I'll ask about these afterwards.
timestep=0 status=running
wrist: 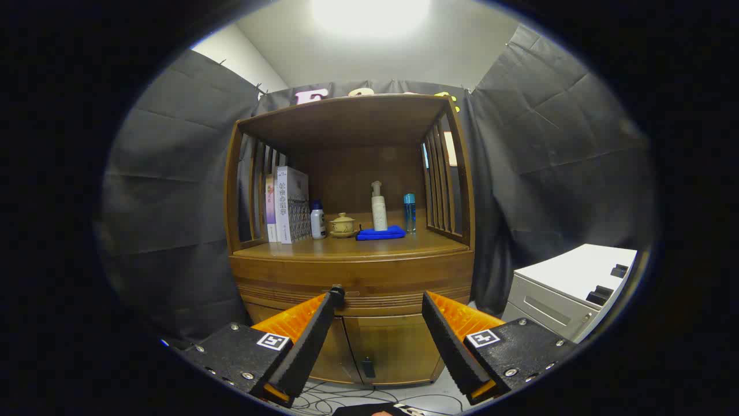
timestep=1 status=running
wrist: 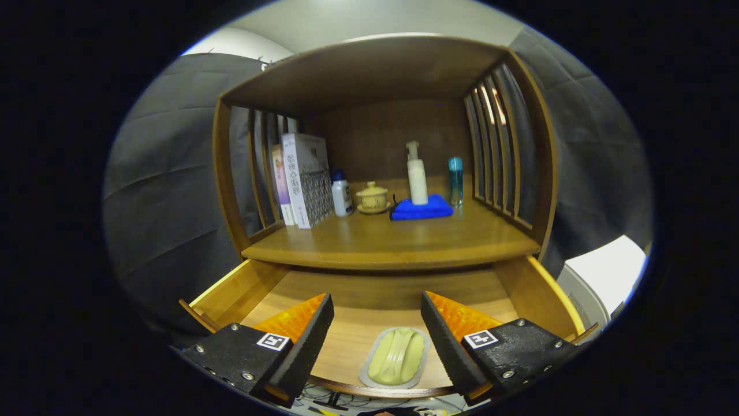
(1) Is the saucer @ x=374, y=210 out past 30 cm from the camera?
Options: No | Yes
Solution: Yes
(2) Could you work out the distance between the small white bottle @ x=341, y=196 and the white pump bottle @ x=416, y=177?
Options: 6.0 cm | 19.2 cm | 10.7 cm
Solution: 19.2 cm
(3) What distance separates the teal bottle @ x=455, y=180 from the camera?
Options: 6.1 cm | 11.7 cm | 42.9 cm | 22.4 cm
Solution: 42.9 cm
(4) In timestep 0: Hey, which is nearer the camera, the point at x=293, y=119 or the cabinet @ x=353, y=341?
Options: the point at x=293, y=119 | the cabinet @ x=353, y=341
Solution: the cabinet @ x=353, y=341
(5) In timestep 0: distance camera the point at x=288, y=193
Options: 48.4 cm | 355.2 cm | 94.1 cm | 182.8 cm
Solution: 48.4 cm
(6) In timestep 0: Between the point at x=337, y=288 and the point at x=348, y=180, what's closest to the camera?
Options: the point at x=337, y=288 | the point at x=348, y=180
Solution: the point at x=337, y=288
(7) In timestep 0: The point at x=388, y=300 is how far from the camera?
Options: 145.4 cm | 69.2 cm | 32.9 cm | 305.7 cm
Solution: 32.9 cm
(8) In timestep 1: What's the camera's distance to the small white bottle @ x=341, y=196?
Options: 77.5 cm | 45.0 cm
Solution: 45.0 cm
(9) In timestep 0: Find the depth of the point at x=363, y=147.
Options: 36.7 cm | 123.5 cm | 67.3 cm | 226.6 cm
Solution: 67.3 cm
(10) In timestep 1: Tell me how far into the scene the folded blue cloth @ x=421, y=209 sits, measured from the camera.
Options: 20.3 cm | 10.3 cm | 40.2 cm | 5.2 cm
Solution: 40.2 cm
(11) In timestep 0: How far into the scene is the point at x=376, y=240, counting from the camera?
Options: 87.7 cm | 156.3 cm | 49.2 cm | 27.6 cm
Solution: 49.2 cm
